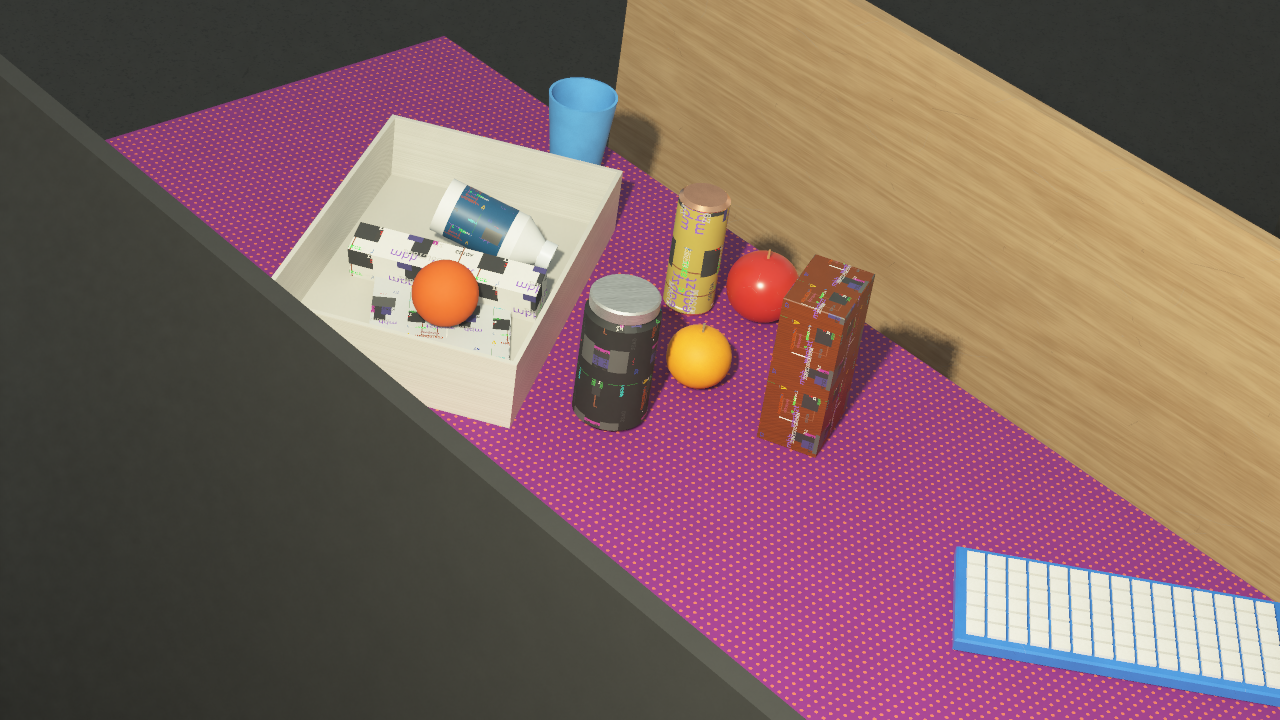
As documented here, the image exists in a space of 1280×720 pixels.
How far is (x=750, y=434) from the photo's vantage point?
7.441 ft

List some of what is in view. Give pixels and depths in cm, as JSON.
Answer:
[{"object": "box", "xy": [815, 355], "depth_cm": 218.8}]

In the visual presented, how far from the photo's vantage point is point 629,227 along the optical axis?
8.336 feet

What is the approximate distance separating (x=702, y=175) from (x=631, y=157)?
13.8 cm

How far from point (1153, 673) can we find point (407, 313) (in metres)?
0.810

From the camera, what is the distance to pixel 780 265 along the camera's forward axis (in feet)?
7.844

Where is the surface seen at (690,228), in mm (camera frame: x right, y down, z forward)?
(51, -132, 2354)

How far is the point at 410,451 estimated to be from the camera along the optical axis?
1811 mm

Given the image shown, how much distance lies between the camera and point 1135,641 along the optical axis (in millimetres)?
2070

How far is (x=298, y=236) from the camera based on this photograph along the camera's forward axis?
2448 mm

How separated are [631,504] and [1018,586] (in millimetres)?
360

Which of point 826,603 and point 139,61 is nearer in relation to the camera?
point 826,603

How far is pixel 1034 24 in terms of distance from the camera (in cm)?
499.5

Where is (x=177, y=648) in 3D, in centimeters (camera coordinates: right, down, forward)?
(-44.5, 27.8, 224.9)

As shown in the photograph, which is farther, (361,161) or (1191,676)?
(361,161)

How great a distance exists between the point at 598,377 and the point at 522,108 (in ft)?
1.996

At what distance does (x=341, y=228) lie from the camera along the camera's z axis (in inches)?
95.50

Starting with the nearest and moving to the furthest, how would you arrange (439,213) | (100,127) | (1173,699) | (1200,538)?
1. (1173,699)
2. (439,213)
3. (1200,538)
4. (100,127)
